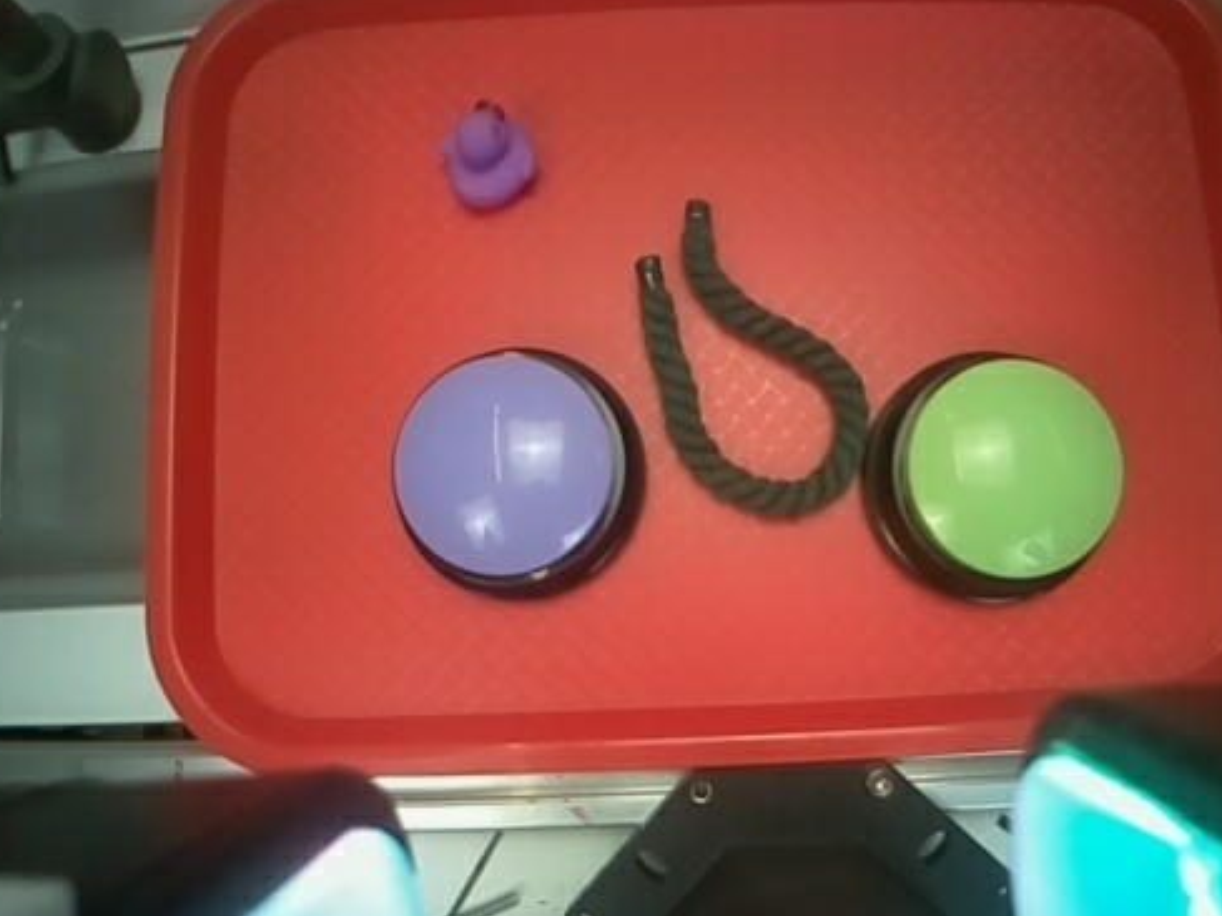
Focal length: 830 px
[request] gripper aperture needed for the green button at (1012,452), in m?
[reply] ~0.071 metres
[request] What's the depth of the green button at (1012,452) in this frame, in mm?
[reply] ~262 millimetres
